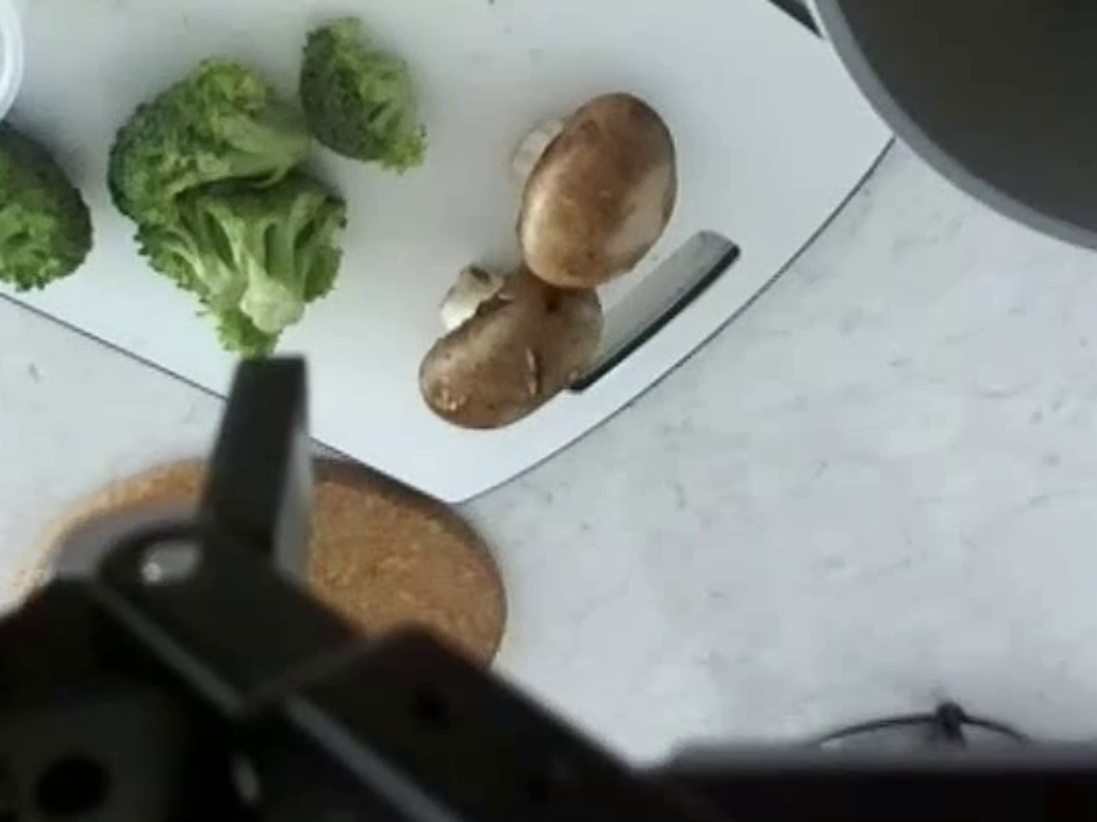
Jaw opening for the brown mushroom at <595, 210>, in inches? A rough figure will do. My estimate is 2 inches.
